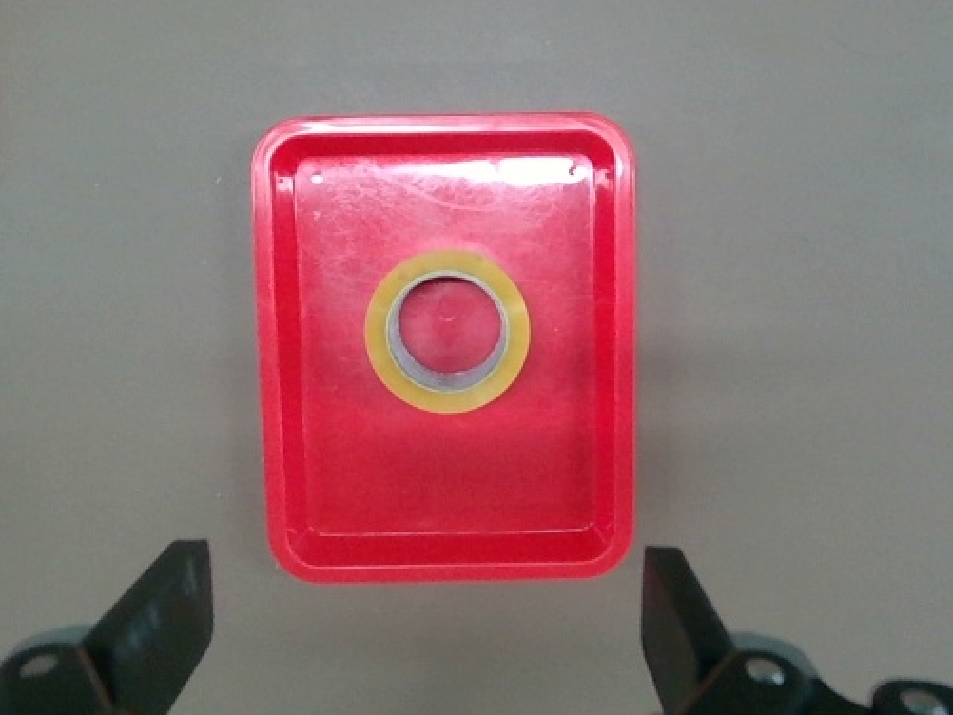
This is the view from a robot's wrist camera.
Measured across, the tape seen at column 436, row 392 comes to 11.1 centimetres.
